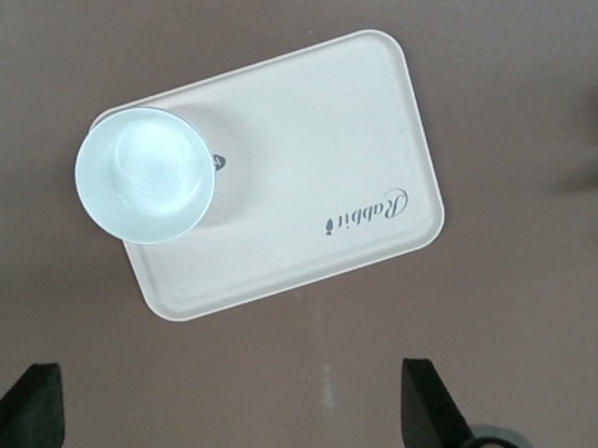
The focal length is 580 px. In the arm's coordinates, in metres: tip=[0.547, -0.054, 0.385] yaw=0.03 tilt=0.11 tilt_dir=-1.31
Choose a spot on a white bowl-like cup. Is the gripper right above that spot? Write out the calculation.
White bowl-like cup: at (142, 163)
Spot straight below the gripper: (249, 141)
Error right in the picture ≈ -0.097 m
Error up in the picture ≈ -0.015 m
Picture right, in the arm's axes = (cos(yaw), sin(yaw)) = (cos(0.03), sin(0.03)) = (1.000, 0.030)
Picture up, in the arm's axes = (-sin(yaw), cos(yaw)) = (-0.030, 1.000)
Move = error right × picture right + error up × picture up = -0.097 × (1.000, 0.030) + (-0.015) × (-0.030, 1.000) = (-0.097, -0.018) m
Goal = tip + move = (0.547, -0.054) + (-0.097, -0.018) = (0.450, -0.072) m
Length of the move = √((-0.097)² + (-0.018)²) = 0.099 m
Lined up (within 0.02 m)? 0.099 ≥ 0.02, so no
